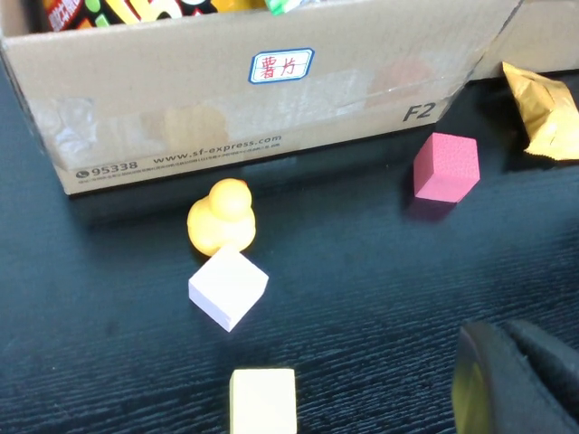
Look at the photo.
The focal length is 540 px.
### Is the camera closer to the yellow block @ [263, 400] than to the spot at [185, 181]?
Yes.

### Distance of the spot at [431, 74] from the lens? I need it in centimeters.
39.5 cm.

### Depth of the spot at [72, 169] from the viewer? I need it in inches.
14.1 in.

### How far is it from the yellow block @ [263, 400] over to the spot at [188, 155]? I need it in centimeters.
17.6 cm.

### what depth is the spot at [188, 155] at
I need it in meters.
0.388 m.

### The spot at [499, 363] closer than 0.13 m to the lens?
Yes.

